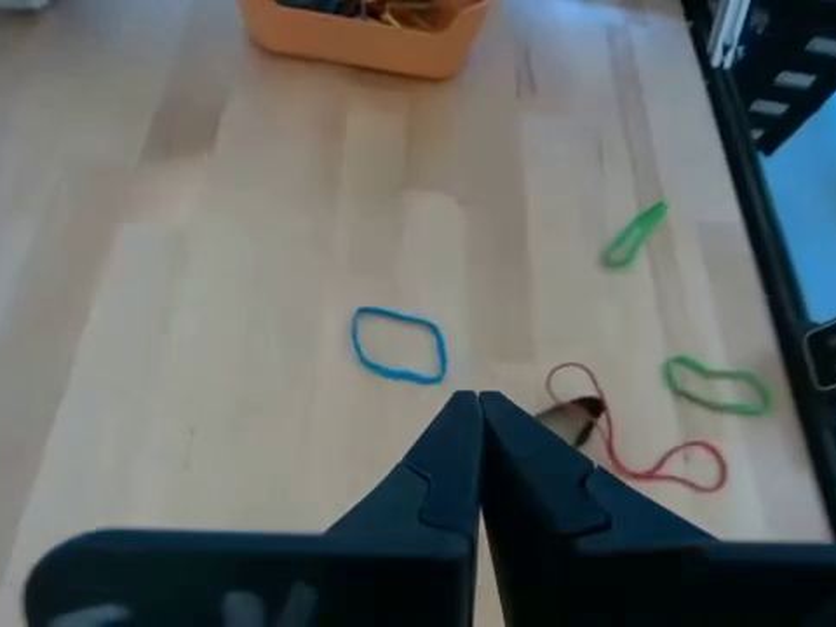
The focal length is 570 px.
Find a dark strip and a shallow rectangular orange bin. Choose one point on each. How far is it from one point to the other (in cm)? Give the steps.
Dark strip: at (822, 415), depth ≈ 37.8 cm
Shallow rectangular orange bin: at (303, 33), depth ≈ 43.3 cm
Difference in the image plane ≈ 46.0 cm
Depth difference = 43.3 − 37.8 = 5.5 cm
Distance = √(difference in the image plane² + depth difference²) = √(46.0² + 5.5²) = 46.3 cm
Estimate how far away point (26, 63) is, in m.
0.417
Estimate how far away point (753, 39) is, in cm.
62.2
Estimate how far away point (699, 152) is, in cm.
48.5
